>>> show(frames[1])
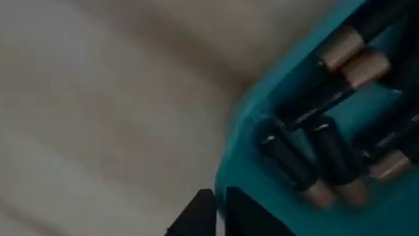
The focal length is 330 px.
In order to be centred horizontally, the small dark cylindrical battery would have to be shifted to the left.
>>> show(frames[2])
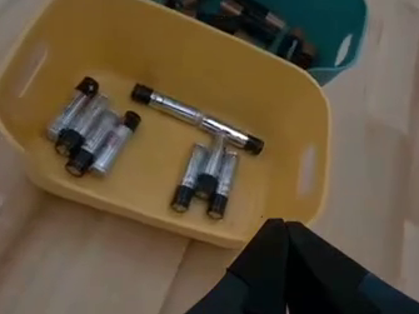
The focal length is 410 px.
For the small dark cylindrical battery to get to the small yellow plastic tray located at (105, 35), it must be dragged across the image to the left.
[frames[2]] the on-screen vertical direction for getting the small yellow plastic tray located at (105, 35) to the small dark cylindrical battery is down
